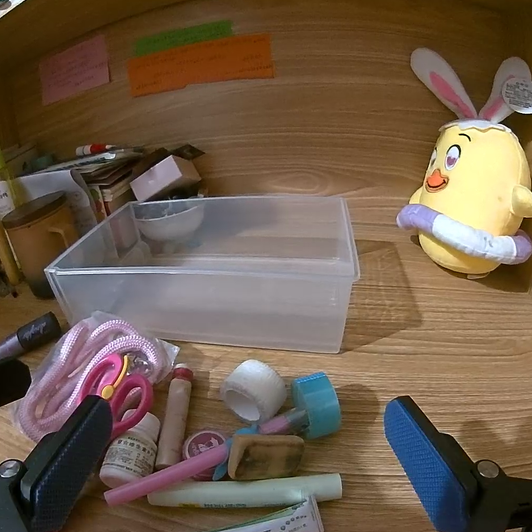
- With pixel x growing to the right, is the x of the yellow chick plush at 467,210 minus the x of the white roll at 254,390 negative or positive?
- Positive
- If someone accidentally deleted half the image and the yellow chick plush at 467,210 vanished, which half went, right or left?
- Right
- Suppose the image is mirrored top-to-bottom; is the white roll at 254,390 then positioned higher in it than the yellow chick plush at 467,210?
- Yes
